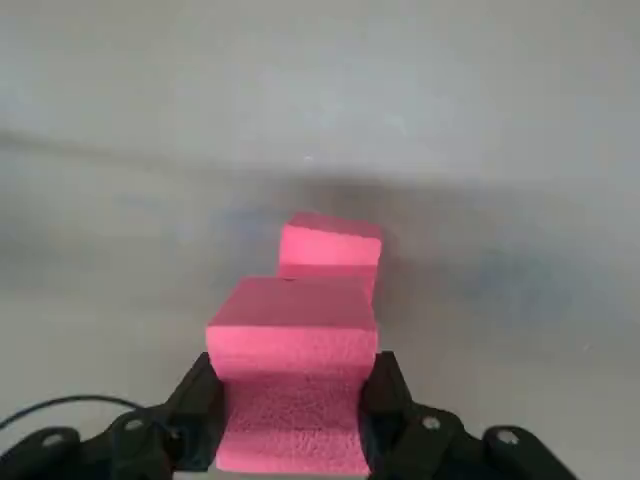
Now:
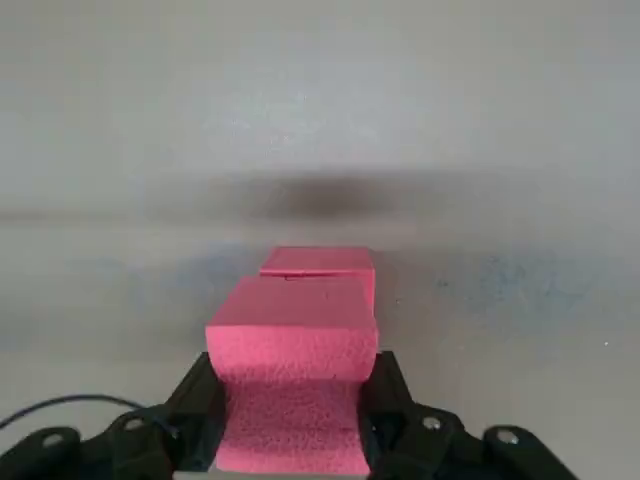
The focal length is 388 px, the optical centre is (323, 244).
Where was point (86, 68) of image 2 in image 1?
[168, 30]
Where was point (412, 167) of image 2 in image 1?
[433, 167]
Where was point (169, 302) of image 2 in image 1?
[198, 246]
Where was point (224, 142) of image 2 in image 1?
[273, 115]
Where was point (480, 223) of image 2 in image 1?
[484, 228]
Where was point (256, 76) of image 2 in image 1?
[312, 62]
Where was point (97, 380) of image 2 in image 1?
[124, 302]
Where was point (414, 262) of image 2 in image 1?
[419, 251]
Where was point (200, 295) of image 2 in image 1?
[226, 245]
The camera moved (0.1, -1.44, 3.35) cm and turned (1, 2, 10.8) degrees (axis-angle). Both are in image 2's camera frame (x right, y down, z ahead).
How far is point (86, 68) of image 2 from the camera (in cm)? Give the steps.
Match in image 1: (168, 30)
Lens distortion: small
Without the rotation = (168, 30) rotated by (-1, -2, -10.8) degrees = (116, 70)
Shift in x = 116 − 86 = 30 px
Pixels from centre = 116 − 323 = -207 px
Depth = (focal length × move right − pixels from centre × move ahead) ÷ shift = (388 × 0.1 − (-207) × 3.35) ÷ 30 = (38.8 − (-693.45)) ÷ 30 = 732.25 ÷ 30 = 24.4 cm
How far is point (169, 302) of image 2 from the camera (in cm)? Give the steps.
Match in image 1: (198, 246)
Lens distortion: small
Without the rotation = (198, 246) rotated by (-1, -2, -10.8) degrees = (186, 278)
Shift in y = 278 − 302 = -24 px
Pixels from centre = 278 − 244 = 34 px
Depth = (focal length × move down − pixels from centre × move ahead) ÷ shift = (388 × (-1.44) − 34 × 3.35) ÷ (-24) = (-558.72 − 113.9) ÷ (-24) = -672.62 ÷ (-24) = 28.0 cm
